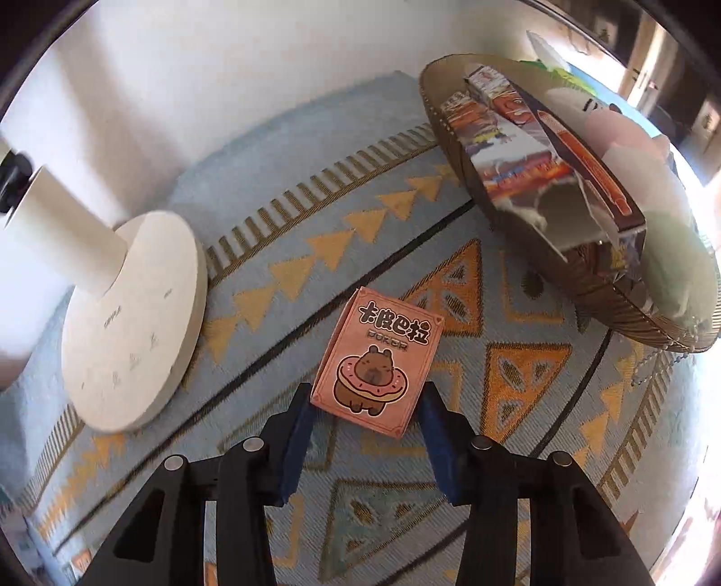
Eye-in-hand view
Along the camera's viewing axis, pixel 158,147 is 14 centimeters out.
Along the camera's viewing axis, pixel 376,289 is 14 centimeters out.
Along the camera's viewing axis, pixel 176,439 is 12 centimeters out.
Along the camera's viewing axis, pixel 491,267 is 15 centimeters out.
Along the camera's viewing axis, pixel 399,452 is 12 centimeters out.
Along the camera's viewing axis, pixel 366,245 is 15 centimeters out.
